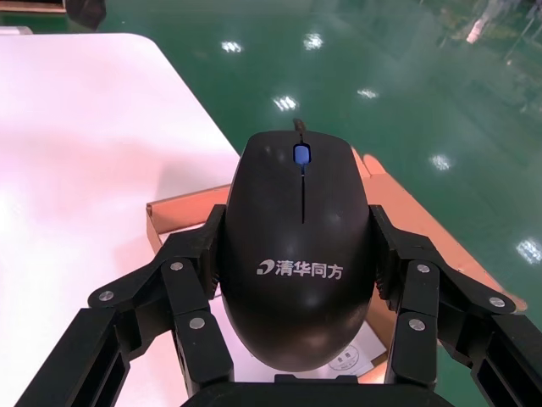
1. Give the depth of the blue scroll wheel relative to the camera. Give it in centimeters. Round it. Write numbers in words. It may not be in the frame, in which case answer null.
Fourteen centimetres
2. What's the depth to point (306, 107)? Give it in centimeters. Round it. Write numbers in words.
Two hundred fifteen centimetres
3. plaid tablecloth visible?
Nope
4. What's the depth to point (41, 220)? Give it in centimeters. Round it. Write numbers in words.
Thirty-nine centimetres
